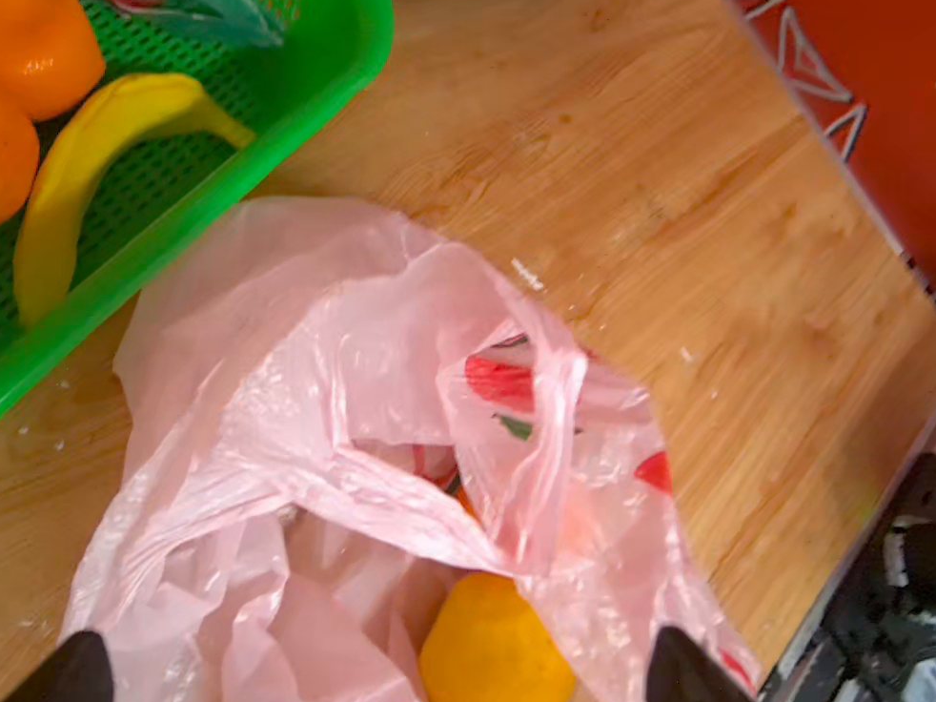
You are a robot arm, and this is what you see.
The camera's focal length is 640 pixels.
After rotating the image a quarter turn to the right, would the orange round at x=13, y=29 sit below or above the yellow fruit at x=497, y=672?
above
Turn the picture a quarter turn clockwise: would the banana be above or below the yellow fruit at x=497, y=672?
above
Suppose the banana and a cup placed at the exact middle of the image trade positions. Which way does the banana travel, left or right?
right
If a horizontal line sweeps down the photo from its top edge, which would it touch first, the banana or the yellow fruit at x=497, y=672?
the banana
If x were measured leftward from the right edge, which of the orange round and the image centre would have the higher x, the centre or the object?
the object
Ranked by vertical place in the image, with rank 1 nearest the top edge, which of the yellow fruit at x=497, y=672 or the banana has the lower-numbered rank?
the banana
